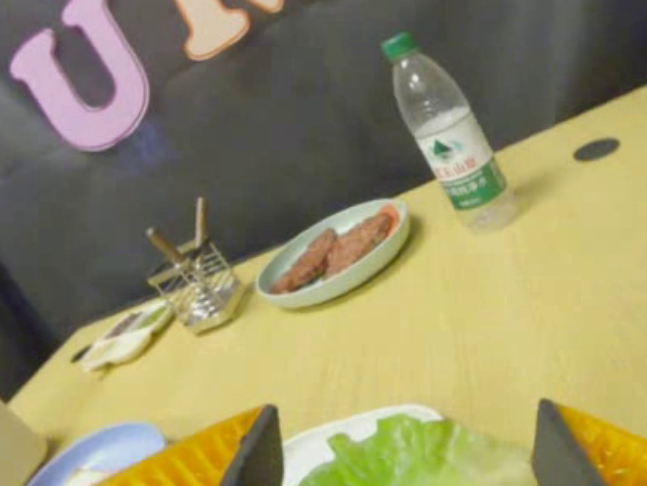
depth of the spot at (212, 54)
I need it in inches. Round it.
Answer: About 33 in
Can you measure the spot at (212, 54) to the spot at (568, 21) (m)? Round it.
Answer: About 0.58 m
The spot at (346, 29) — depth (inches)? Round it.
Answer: About 31 in
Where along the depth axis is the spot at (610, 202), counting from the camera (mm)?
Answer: About 410 mm
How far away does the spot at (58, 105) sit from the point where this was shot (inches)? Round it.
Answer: About 37 in
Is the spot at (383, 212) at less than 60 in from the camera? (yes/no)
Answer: Yes
